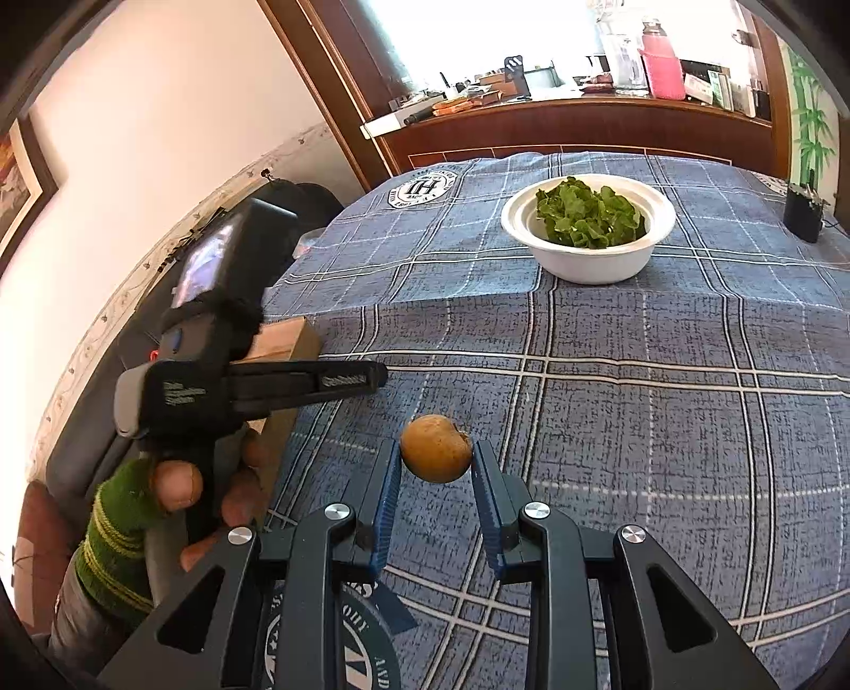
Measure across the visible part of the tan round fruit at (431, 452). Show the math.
Real size ≈ 2.2 cm
Endpoints: (412, 472), (456, 428)
Size in pixels = √((456 − 412)² + (472 − 428)²) = 62 px
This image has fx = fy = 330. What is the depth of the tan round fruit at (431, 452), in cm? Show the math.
Distance = focal length × real size ÷ size in pixels = 330 × 2.2 ÷ 62 = 11.7 cm
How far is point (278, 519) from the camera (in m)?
0.203
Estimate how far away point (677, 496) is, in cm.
12.4
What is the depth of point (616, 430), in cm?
16.3
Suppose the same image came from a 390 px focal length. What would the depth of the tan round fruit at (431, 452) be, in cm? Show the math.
Distance = focal length × real size ÷ size in pixels = 390 × 2.2 ÷ 62 = 13.8 cm
